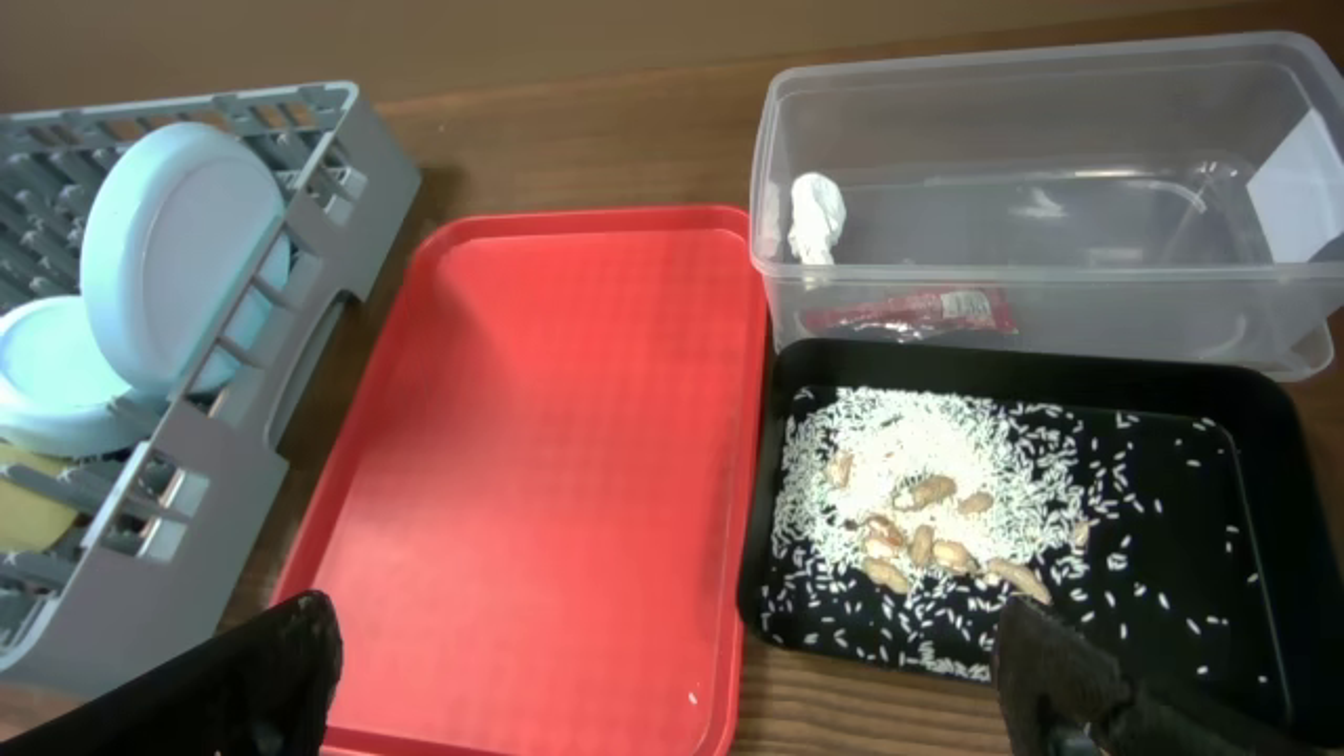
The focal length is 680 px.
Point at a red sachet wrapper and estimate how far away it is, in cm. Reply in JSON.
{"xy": [939, 311], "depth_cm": 37.9}
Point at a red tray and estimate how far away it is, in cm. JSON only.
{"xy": [519, 538], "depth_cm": 43.3}
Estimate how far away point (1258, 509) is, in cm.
35.2
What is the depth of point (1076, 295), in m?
0.350
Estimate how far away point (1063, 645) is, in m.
0.079
